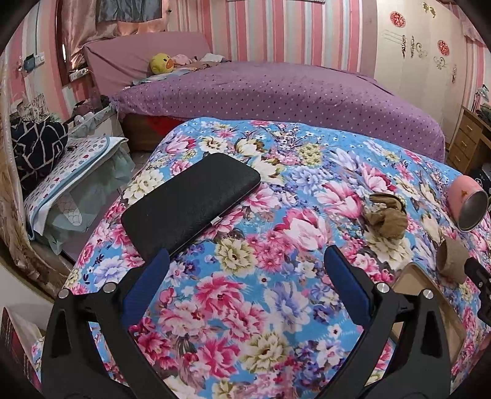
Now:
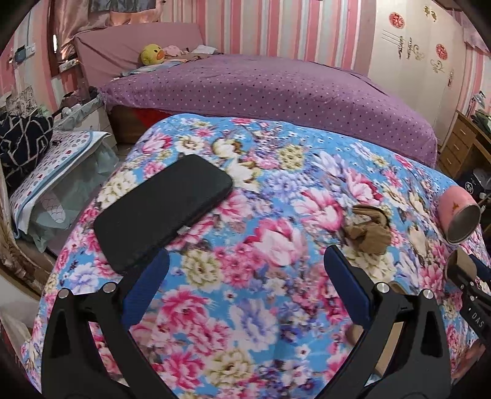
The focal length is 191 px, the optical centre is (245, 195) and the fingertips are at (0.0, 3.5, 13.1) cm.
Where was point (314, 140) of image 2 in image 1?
[330, 138]
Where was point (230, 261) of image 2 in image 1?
[263, 247]
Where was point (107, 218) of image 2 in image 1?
[135, 212]
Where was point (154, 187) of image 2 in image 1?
[182, 182]
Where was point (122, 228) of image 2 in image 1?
[152, 221]
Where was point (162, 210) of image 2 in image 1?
[193, 202]
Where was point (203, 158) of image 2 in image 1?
[228, 156]
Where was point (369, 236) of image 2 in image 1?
[387, 221]
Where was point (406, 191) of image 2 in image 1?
[417, 183]
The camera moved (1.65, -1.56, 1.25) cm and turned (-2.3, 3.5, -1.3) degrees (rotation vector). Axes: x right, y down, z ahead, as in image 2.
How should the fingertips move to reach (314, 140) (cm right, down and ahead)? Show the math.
Same point in image 1: (330, 138)
Lens distortion: too large to triangulate
Depth by eye ≈ 27.2 cm
Right of the camera ≈ 10.7 cm
Down from the camera ≈ -8.6 cm
From the fingertips = (right, down, depth) - fingertips = (10.7, -8.6, 27.2) - (0.0, 3.5, 13.1) = (10.7, -12.1, 14.1) cm
Is that point where the fingertips would close? no
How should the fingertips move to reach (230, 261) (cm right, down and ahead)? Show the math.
Same point in image 1: (263, 247)
Lens distortion: small
Corrected for the turn = (263, 247) rotated by (2.3, -3.5, 1.3) degrees = (250, 239)
Parallax in y = 239 - 261 = -22 px
Pixels from centre = 239 - 195 = 44 px
Depth = (focal length · move down - pixels from centre · move ahead) / parallax = (191 · (-1.56) - 44 · 1.25) / (-22) = (-297.96 - 55) / (-22) = -352.96 / (-22) = 16.0 cm
Right of the camera ≈ -1.3 cm
Down from the camera ≈ 5.8 cm
From the fingertips = (right, down, depth) - fingertips = (-1.3, 5.8, 16.0) - (0.0, 3.5, 13.1) = (-1.3, 2.3, 2.9) cm
Is that point where the fingertips would close? no
